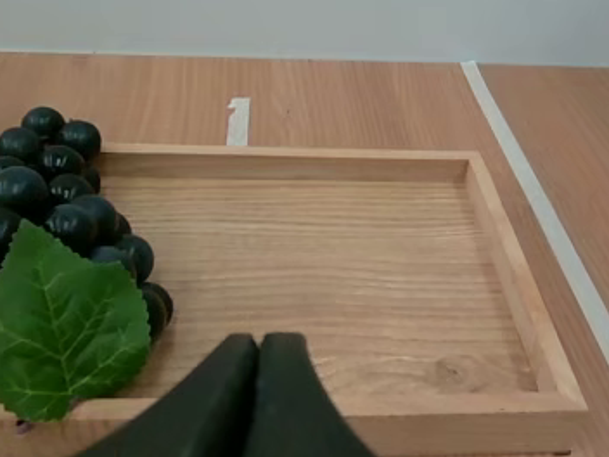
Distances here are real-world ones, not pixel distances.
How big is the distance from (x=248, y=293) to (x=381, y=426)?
87 mm

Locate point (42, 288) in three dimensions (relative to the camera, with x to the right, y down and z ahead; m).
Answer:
(-0.083, 0.019, 0.219)

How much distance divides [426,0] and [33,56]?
0.901 ft

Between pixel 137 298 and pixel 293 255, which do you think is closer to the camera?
pixel 137 298

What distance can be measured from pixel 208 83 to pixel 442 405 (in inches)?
11.32

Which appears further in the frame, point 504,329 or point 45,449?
point 504,329

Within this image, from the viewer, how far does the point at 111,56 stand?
1.539 ft

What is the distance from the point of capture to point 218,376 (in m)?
0.098

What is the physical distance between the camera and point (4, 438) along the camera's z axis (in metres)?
0.229

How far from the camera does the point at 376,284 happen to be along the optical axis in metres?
0.295

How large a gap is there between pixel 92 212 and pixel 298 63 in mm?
255

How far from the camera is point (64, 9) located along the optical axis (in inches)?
17.75

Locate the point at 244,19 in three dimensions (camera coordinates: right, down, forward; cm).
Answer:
(-4.1, -14.5, 45.9)

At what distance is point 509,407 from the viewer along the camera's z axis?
0.230 m

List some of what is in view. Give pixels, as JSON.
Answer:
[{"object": "grapes", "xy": [23, 212]}]

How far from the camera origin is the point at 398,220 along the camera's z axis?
1.078 ft

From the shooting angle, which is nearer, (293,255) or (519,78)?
(293,255)

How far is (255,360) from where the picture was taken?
0.358ft
